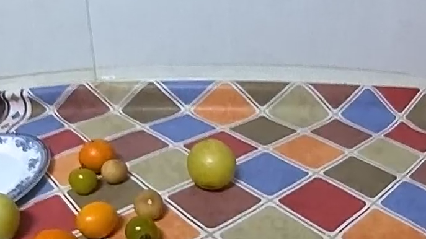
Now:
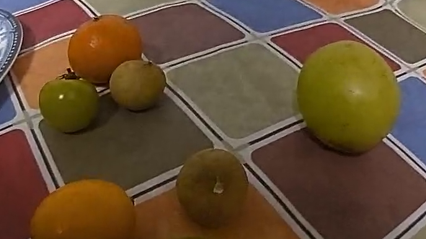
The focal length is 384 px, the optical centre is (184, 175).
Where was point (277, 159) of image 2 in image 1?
[180, 197]
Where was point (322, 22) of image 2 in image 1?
[215, 131]
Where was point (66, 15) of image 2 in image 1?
[70, 139]
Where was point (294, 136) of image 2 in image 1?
[190, 187]
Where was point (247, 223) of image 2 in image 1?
[165, 220]
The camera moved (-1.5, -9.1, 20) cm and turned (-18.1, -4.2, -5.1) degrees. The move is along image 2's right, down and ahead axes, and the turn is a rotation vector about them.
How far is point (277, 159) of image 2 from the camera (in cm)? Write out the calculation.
Same point in image 1: (180, 197)
Lens distortion: small
Without the rotation = (180, 197) rotated by (18.1, 4.2, 5.1) degrees = (212, 74)
Shift in y = 74 − 159 = -85 px
Pixels from centre = 74 − 175 = -101 px
Depth = (focal length × move down − pixels from centre × move ahead) ÷ shift = (384 × (-9.1) − (-101) × 20) ÷ (-85) = (-3494.4 − (-2020)) ÷ (-85) = -1474.4 ÷ (-85) = 17.3 cm
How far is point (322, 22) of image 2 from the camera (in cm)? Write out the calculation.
Same point in image 1: (215, 131)
Lens distortion: too large to triangulate
Depth ≈ 26.1 cm
